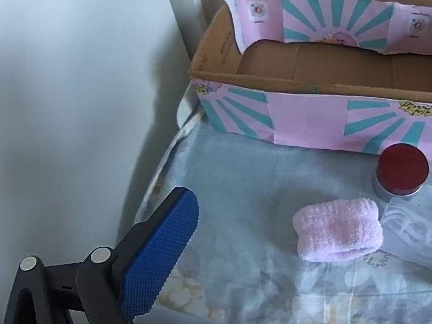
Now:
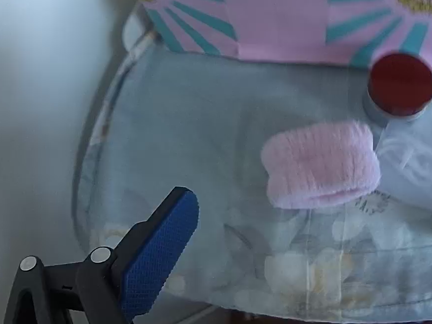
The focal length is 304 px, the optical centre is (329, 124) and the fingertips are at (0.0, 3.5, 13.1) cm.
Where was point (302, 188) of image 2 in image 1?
[324, 247]
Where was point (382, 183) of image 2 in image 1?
[384, 244]
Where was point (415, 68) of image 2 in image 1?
[413, 157]
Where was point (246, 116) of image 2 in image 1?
[279, 190]
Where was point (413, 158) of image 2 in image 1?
[410, 225]
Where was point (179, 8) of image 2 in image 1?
[228, 101]
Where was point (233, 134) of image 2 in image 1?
[268, 203]
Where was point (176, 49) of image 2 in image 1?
[220, 129]
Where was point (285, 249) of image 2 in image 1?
[308, 292]
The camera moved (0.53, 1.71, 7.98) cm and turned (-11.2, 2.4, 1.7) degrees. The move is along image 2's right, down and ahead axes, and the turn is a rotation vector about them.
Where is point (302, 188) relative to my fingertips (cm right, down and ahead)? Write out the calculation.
In image 1: (324, 247)
Lens distortion: too large to triangulate
Depth by eye ≈ 21.7 cm
Right of the camera = (x - centre x) · depth / focal length = (302 - 329) · 21.7 / 304 = -1.9 cm
Down from the camera = (y - centre y) · depth / focal length = (188 - 124) · 21.7 / 304 = 4.6 cm
Offset = (right, down, depth) - fingertips = (-1.9, 4.6, 21.7) - (0.0, 3.5, 13.1) = (-1.9, 1.1, 8.6) cm
Between the fingers? no
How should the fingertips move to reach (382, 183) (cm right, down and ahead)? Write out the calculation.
In image 1: (384, 244)
Lens distortion: too large to triangulate
Depth by eye ≈ 24.6 cm
Right of the camera ≈ 4.4 cm
Down from the camera ≈ 4.9 cm
Offset = (right, down, depth) - fingertips = (4.4, 4.9, 24.6) - (0.0, 3.5, 13.1) = (4.4, 1.4, 11.5) cm
Between the fingers? no
